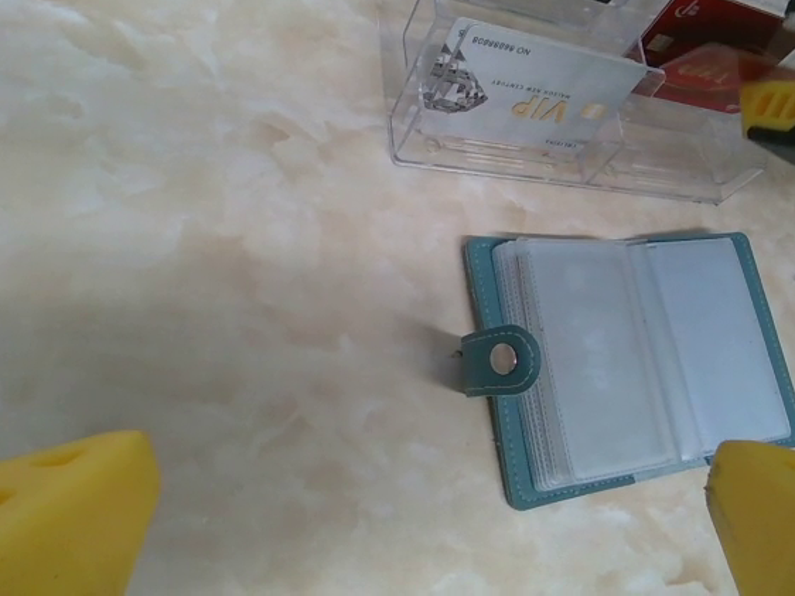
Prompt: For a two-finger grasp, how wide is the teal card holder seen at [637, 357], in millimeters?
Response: 100 mm

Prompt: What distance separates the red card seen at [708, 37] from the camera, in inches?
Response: 9.8 in

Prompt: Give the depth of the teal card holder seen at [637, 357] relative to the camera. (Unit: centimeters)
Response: 23.1 cm

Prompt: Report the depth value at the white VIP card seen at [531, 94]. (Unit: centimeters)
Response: 22.2 cm

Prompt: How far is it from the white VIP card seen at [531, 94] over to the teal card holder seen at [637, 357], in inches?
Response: 4.6 in

